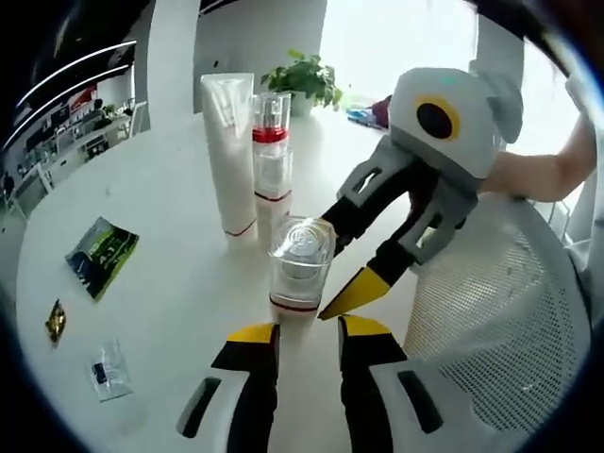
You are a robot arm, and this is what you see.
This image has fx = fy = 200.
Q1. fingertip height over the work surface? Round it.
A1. 6 centimeters

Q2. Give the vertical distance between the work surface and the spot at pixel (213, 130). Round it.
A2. 14 centimeters

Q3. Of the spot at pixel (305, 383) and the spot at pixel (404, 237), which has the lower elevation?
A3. the spot at pixel (305, 383)

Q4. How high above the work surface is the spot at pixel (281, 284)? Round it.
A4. 10 centimeters

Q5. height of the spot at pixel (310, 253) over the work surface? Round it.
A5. 11 centimeters

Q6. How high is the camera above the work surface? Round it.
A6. 18 centimeters

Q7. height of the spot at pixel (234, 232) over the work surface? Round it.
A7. 4 centimeters

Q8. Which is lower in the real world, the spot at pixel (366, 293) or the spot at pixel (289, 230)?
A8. the spot at pixel (366, 293)

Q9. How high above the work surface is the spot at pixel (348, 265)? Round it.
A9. 0 centimeters

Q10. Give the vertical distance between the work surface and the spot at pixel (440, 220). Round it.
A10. 12 centimeters

